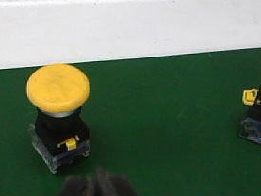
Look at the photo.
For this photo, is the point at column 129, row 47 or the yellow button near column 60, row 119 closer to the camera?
yellow button near column 60, row 119

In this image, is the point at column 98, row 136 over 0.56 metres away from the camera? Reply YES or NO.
NO

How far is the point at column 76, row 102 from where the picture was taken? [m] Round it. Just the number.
0.27

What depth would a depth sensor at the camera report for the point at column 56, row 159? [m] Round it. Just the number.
0.30

